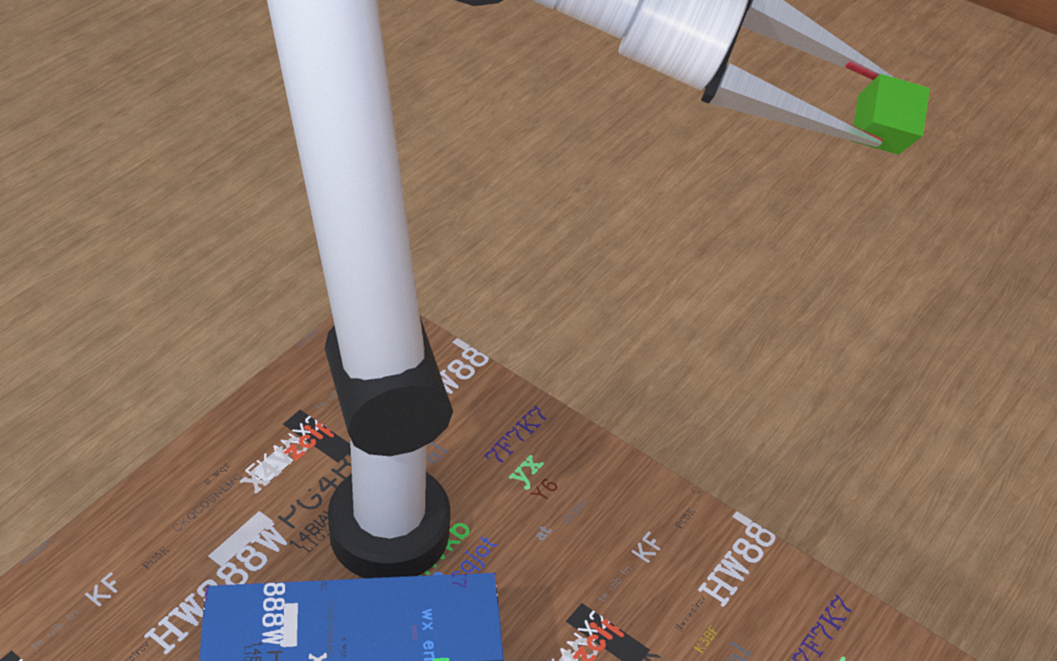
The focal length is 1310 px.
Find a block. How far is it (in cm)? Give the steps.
Position in the image: (893, 112)
Edges: (881, 149), (900, 79)
Size in the image = sqrt((900 - 881)**2 + (149 - 79)**2) = 73 px
True size ~ 4.6 cm
Distance from the camera = focal length * true size / size in the image = 1310 * 4.6 / 73 = 82.5 cm
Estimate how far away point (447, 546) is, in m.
1.04
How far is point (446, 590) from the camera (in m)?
0.93
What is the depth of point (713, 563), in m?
1.04
